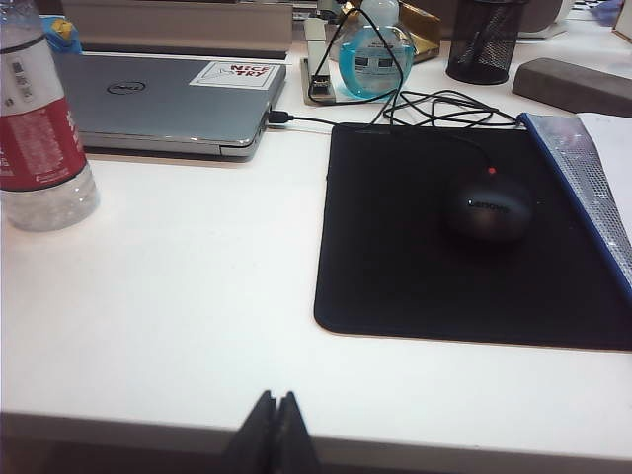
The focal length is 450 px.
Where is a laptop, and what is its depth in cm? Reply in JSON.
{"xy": [150, 104], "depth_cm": 46.4}
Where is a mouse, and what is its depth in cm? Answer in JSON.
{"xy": [488, 207], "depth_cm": 30.9}
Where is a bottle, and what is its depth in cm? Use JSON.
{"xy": [49, 193], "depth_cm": 31.2}
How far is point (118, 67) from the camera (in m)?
0.555
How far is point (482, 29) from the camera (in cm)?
56.4
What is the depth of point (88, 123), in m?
0.424
